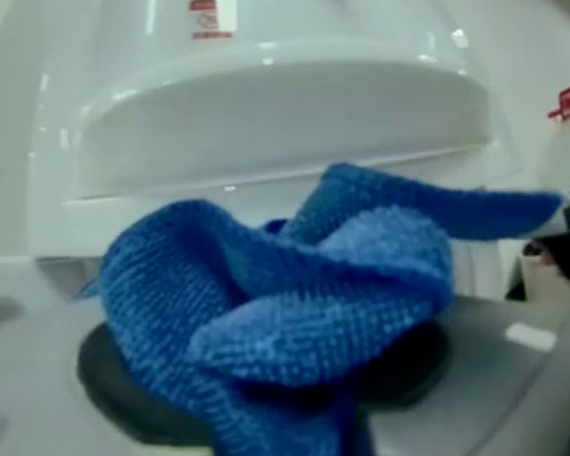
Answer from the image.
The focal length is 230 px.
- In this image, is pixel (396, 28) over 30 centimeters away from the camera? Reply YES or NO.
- NO
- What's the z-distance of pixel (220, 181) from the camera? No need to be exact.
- Roughly 9 centimeters.
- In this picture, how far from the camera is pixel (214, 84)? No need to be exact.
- Pixel (214, 84) sits about 6 centimeters away.
